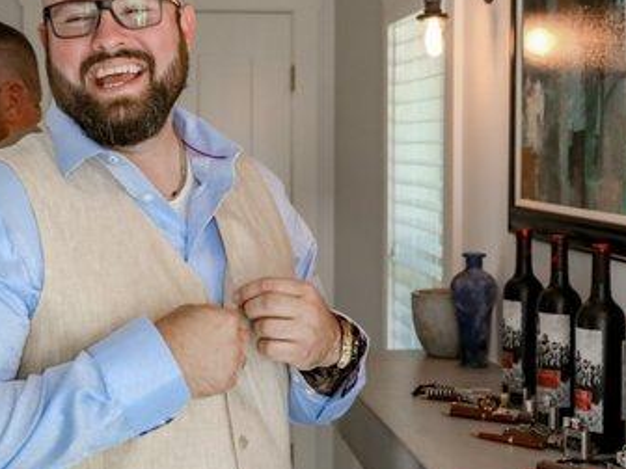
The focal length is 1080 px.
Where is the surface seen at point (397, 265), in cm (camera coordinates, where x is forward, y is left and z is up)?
(328, -25, -9)

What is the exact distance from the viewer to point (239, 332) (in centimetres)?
120

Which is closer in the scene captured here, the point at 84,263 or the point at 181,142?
the point at 84,263

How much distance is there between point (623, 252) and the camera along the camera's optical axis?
5.88ft

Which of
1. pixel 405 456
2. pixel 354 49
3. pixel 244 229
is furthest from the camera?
pixel 354 49

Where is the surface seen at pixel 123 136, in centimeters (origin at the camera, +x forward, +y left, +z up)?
(135, 24, 12)

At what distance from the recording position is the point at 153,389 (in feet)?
3.75

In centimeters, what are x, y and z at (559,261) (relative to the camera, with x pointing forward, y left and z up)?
(186, -42, -5)

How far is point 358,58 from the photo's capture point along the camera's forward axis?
3.81 meters

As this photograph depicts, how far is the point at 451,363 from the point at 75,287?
50.7 inches

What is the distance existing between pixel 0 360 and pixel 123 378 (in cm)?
15

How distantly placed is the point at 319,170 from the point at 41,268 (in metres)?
3.08

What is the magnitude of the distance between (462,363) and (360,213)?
1.54 meters

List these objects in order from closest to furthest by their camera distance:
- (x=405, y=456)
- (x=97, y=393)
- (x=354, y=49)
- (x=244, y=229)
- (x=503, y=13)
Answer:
(x=97, y=393) → (x=244, y=229) → (x=405, y=456) → (x=503, y=13) → (x=354, y=49)

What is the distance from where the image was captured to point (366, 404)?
202 centimetres

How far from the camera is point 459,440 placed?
1.76 meters

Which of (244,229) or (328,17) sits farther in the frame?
(328,17)

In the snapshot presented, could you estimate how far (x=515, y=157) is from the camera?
2268mm

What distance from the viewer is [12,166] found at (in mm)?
1263

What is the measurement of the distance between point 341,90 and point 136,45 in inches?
110

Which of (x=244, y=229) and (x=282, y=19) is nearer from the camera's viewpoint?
(x=244, y=229)

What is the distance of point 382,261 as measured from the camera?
3500 millimetres

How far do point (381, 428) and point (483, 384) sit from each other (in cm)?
34
